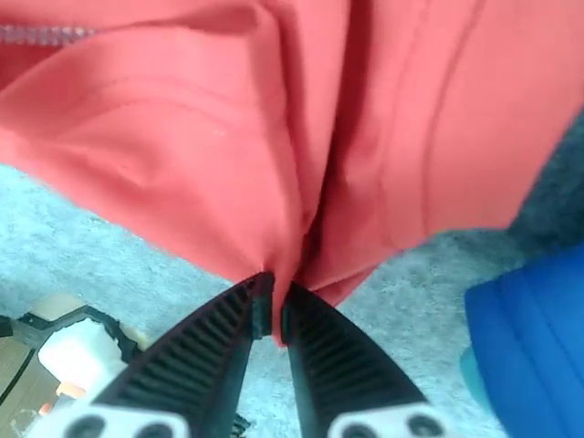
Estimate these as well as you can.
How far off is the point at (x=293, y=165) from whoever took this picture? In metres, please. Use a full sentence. Relative to the camera, the point at (x=293, y=165) sits at a depth of 0.112 metres.
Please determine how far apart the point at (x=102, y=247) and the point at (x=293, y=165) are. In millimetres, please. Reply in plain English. Straight-line distance, the point at (x=102, y=247) to the point at (x=293, y=165): 110 millimetres.
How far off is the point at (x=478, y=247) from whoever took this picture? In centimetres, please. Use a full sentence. The point at (x=478, y=247) appears at a camera distance of 12.2 centimetres.
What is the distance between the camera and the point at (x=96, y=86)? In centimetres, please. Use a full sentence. The point at (x=96, y=86) appears at a camera distance of 11.1 centimetres.
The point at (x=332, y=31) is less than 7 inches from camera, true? Yes.
